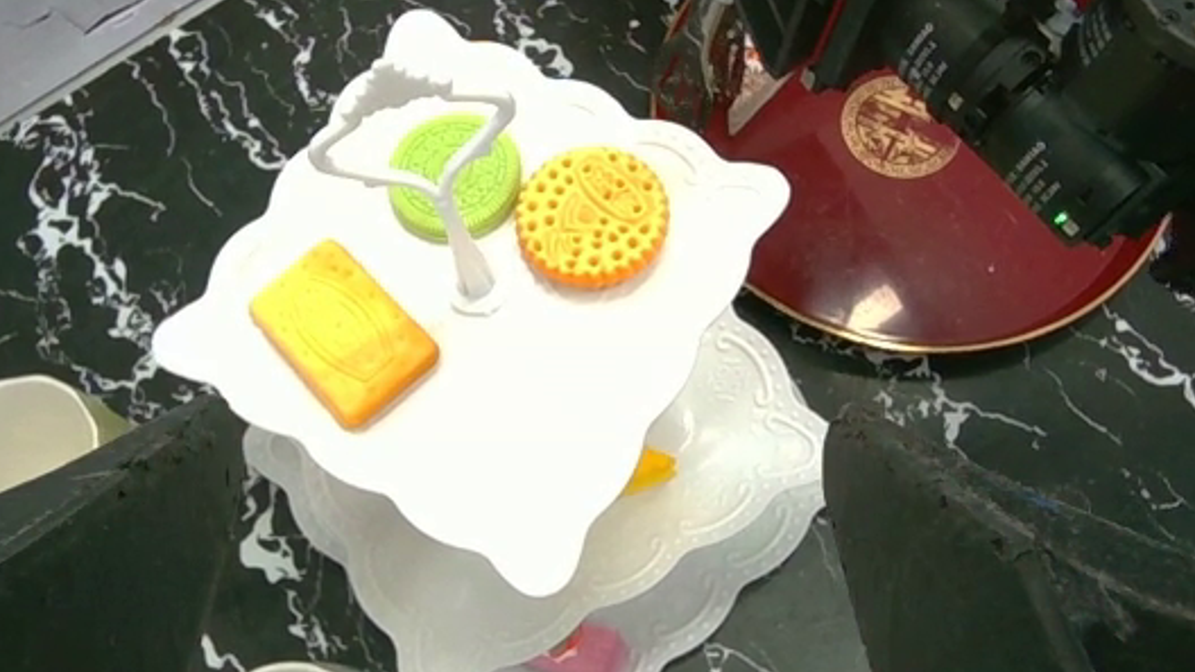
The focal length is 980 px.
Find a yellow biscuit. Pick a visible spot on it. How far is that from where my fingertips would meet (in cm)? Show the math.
Where the fingertips would meet: at (527, 413), depth ≈ 14.9 cm
Yellow biscuit: at (345, 333), depth ≈ 29.6 cm
Ahead = object depth - fingertip depth = 29.6 - 14.9 = 14.7 cm
Right of the fingertips ≈ -5.7 cm
Down from the fingertips ≈ -0.7 cm
Total distance = √(ahead² + right² + down²) = √(14.7² + (-5.7)² + (-0.7)²) = 15.8 cm
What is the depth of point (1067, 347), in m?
0.539
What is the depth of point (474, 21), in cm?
65.2
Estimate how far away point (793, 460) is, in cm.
39.3
